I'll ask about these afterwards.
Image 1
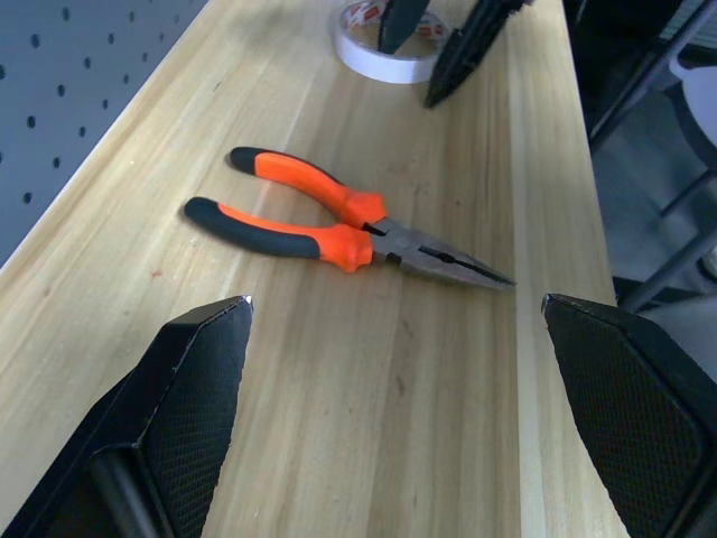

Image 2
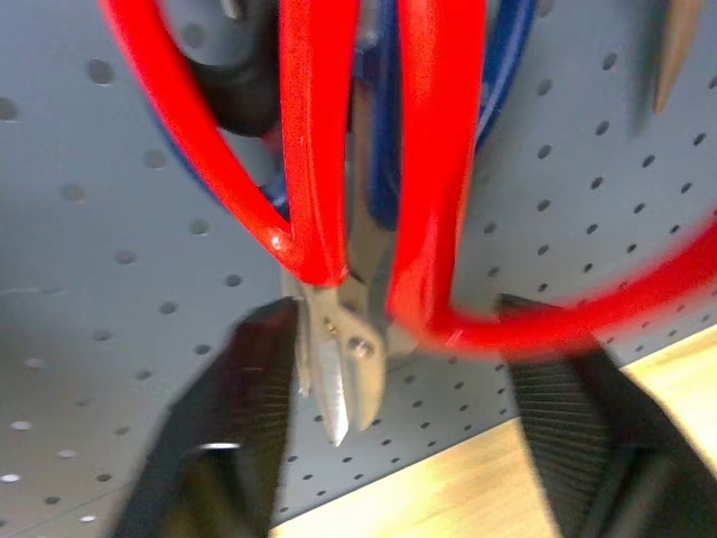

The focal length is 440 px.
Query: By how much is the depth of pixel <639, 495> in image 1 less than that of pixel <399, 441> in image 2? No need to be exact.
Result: 19cm.
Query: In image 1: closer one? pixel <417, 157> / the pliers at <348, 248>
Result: The pliers at <348, 248>.
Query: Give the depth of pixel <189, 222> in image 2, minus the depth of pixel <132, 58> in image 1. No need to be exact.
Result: -12cm.
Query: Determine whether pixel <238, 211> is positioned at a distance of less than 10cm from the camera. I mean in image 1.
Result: No.
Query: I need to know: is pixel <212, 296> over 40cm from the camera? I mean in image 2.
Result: No.
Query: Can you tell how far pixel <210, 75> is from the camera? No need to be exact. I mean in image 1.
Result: Around 29cm.
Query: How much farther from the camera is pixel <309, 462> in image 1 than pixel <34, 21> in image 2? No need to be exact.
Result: 7cm.
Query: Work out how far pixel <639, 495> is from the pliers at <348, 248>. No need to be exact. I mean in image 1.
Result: Around 15cm.
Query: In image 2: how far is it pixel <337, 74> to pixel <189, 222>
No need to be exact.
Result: Around 9cm.
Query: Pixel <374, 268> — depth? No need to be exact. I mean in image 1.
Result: Around 22cm.
